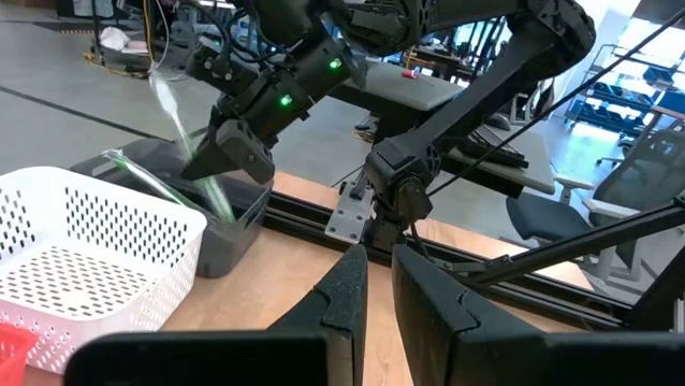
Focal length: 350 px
Is pixel 145,269 in front of pixel 99,355, as seen from the camera? Answer yes or no. -> No
What's the camera's distance to pixel 548,185? A rough figure will do. Reply in plain English. -> About 0.75 m from the camera.
Find the distance between pixel 66,205 and the camera. A rough figure will do. Reply in plain English. -> Looks like 0.37 m.
How far off is pixel 128,273 from whoever took this picture? A rough figure will do. Reply in plain English. -> Maybe 0.36 m.
Pixel 235,63 vs pixel 472,158, which is nearer the lens? Reply in plain English. -> Pixel 235,63 is closer to the camera.
Measure the straight-line distance from pixel 66,205 to pixel 128,273. A rough figure will do. Reply in plain English. -> Roughly 0.10 m in a straight line.
